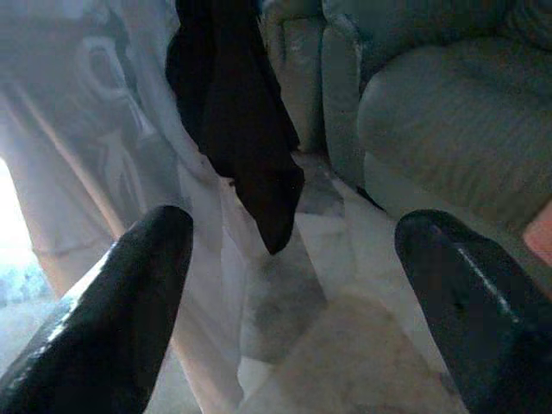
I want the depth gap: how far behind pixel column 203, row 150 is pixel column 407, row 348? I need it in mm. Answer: 355 mm
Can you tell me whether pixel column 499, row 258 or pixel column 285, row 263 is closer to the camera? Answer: pixel column 499, row 258
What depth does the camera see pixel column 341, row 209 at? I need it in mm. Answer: 1027 mm
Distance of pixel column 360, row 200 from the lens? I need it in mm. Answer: 1046 mm
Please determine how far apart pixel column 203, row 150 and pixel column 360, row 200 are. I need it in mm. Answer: 728 mm
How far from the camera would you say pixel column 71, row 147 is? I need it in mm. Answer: 323 mm
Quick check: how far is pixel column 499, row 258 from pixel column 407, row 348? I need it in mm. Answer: 794 mm
